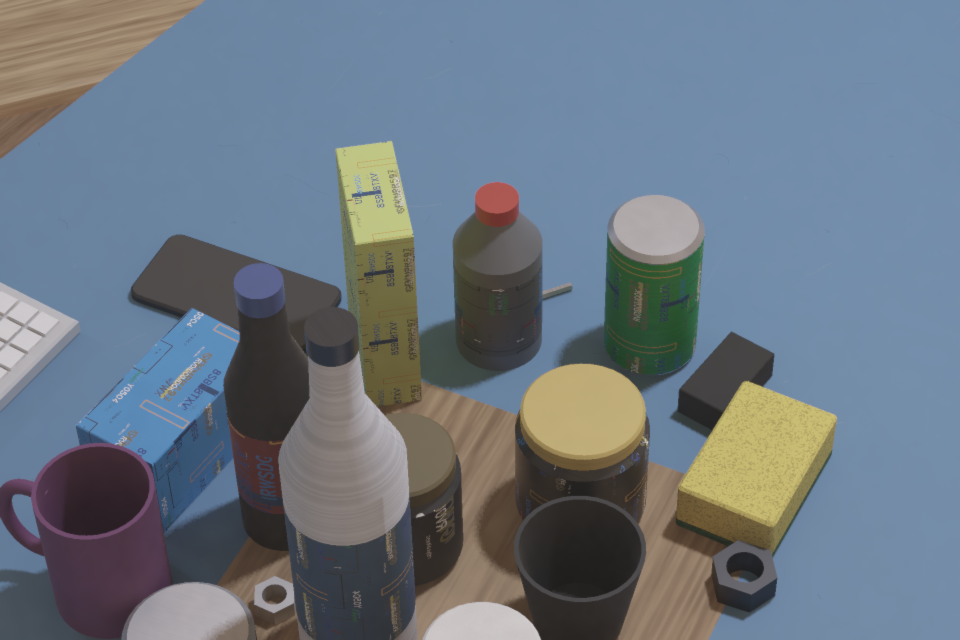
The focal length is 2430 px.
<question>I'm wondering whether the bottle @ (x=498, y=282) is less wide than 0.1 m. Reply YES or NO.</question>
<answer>YES.</answer>
